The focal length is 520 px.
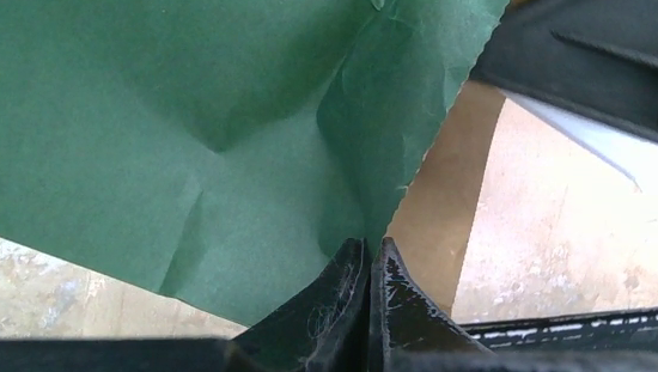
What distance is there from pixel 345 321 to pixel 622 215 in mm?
378

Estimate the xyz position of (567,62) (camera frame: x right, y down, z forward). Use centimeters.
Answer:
(8.0, -4.2, 16.3)

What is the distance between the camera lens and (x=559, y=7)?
0.158 meters

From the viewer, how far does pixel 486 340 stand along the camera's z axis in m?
0.383

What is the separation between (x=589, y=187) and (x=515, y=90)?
25.2 cm

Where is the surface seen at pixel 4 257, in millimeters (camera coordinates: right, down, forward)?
(-192, 42, 337)

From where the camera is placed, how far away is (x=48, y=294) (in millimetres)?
343

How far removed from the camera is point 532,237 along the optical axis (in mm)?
379

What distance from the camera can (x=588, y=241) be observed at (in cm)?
38.6

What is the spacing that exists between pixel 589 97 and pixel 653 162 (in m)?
0.037

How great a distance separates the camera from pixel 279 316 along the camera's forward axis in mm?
90

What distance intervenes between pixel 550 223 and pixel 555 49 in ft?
0.812

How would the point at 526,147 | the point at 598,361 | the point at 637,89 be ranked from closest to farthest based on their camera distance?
the point at 598,361 → the point at 637,89 → the point at 526,147

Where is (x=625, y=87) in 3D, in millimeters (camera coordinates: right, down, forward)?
(98, -32, 158)

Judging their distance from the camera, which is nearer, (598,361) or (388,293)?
(598,361)

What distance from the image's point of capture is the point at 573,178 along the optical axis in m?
0.376

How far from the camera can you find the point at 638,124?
15.6cm

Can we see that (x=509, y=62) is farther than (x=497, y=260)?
No

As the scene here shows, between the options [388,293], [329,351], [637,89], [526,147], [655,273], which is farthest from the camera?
[655,273]

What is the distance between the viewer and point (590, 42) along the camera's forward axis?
155mm

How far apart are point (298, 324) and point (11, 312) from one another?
1.054 ft

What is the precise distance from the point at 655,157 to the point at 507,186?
0.201 meters

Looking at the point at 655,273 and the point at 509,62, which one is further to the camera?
the point at 655,273
